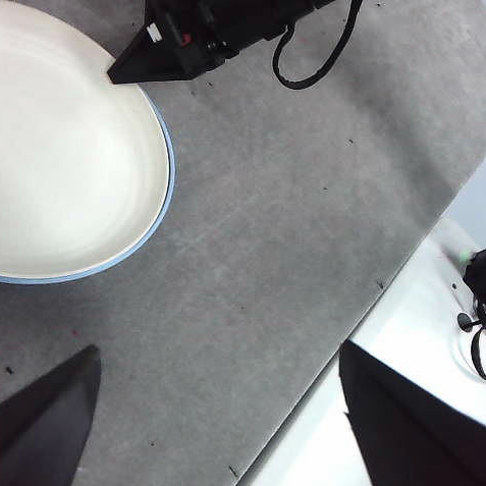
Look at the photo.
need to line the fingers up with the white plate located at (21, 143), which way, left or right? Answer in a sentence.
To reach the white plate located at (21, 143), the hand has to go left.
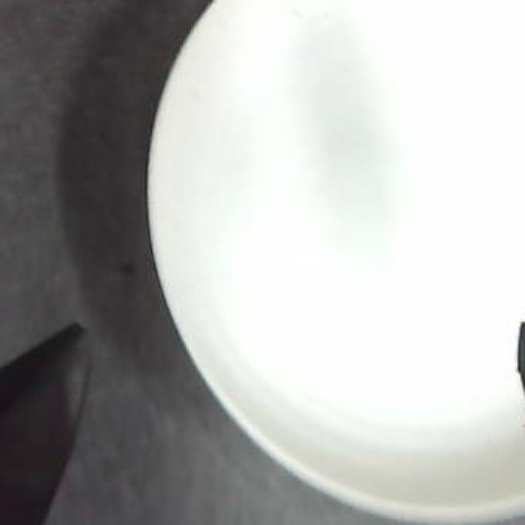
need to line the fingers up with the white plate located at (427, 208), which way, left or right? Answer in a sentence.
To reach the white plate located at (427, 208), the hand has to go right.
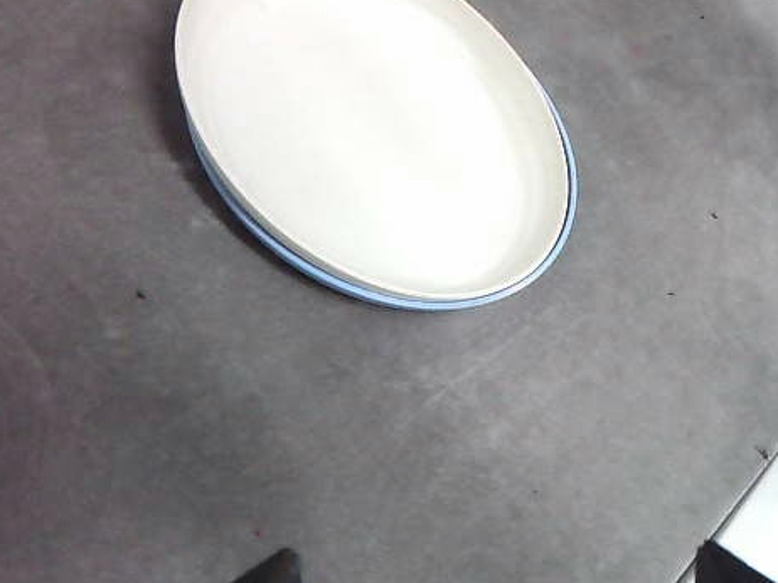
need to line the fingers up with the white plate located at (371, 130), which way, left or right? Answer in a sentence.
To reach the white plate located at (371, 130), the hand has to go left.
